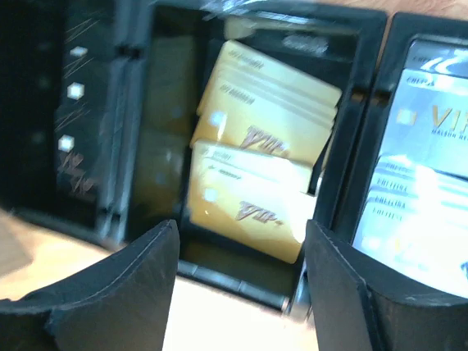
If y grows downward from the top of the photo, does the gold credit card located at (245, 122) have a bigger y than the tan-gold credit card located at (247, 208)?
Answer:
no
If this photo were turned upside down, which would then appear lower in it: the tan-gold credit card located at (247, 208) or the gold credit card located at (245, 122)?
Answer:
the gold credit card
